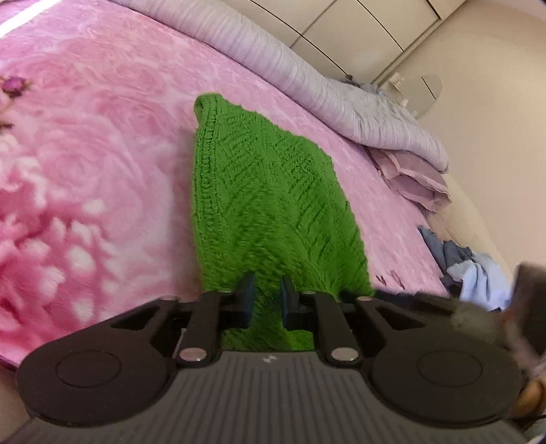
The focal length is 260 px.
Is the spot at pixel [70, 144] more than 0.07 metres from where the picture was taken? Yes
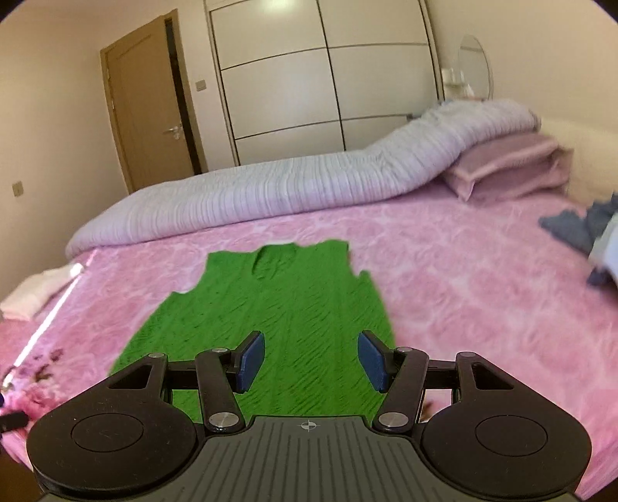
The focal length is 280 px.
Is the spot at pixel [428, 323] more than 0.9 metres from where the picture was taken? No
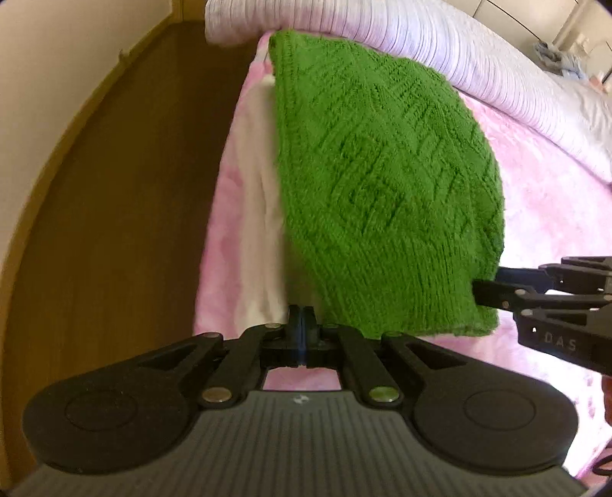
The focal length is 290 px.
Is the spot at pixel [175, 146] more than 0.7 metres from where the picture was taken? Yes
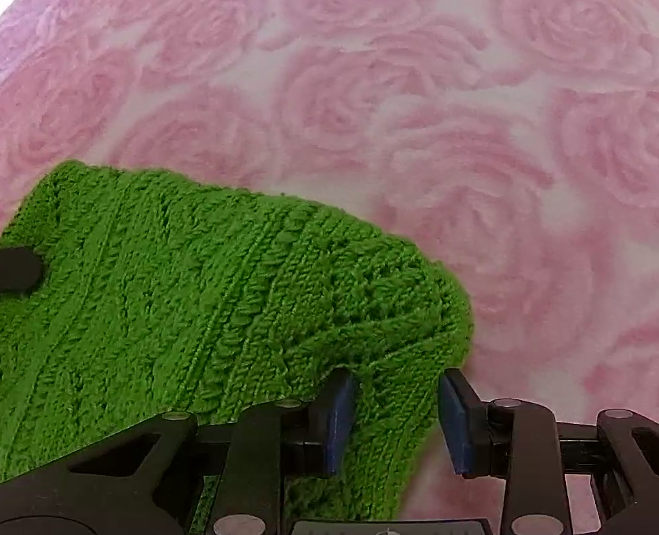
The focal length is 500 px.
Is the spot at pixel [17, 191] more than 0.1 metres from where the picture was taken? Yes
